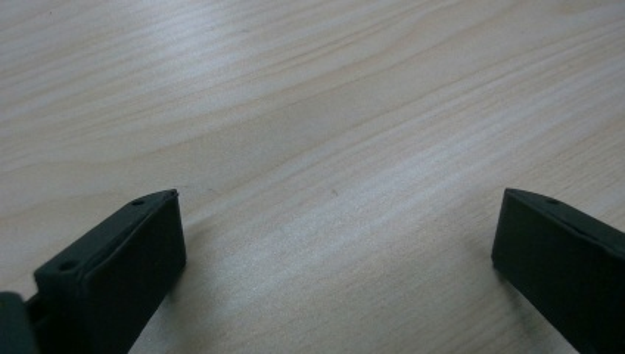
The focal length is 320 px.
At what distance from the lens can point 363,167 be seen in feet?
0.368

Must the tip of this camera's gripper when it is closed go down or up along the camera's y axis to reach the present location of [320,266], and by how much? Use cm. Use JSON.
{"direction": "down", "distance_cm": 2.0}

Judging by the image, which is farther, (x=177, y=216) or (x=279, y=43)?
(x=279, y=43)

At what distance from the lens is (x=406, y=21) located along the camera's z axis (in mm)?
146

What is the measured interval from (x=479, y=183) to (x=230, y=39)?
0.116m

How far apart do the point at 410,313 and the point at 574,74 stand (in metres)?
0.123

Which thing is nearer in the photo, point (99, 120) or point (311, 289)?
point (311, 289)

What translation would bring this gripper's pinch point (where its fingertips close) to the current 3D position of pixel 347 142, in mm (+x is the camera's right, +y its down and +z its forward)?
(3, -20, 3)

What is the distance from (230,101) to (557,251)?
111mm

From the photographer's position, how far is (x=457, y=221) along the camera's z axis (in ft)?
0.342

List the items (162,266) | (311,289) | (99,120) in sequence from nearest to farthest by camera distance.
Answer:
(162,266) < (311,289) < (99,120)

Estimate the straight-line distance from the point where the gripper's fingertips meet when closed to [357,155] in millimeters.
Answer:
16

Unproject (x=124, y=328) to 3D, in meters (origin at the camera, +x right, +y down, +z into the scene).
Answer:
(-0.037, 0.029, 0.062)

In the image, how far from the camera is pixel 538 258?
0.072 metres

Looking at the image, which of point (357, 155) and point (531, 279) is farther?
point (357, 155)

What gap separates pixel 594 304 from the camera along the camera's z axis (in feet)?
0.198

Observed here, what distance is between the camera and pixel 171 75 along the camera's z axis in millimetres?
129

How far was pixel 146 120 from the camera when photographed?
0.392ft

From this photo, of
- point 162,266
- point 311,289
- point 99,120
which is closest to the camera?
point 162,266

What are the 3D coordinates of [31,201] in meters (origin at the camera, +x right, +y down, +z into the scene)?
(-0.093, 0.008, 0.105)

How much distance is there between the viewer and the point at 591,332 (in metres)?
0.061

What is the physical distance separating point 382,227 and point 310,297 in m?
0.031

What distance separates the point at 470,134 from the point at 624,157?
55 millimetres

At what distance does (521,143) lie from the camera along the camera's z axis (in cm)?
11.8

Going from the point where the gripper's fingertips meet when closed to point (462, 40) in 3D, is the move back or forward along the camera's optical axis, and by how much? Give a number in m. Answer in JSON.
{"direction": "forward", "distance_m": 0.027}

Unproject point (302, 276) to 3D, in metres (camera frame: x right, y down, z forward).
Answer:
(-0.003, 0.030, 0.096)

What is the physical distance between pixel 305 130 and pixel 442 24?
0.086 metres
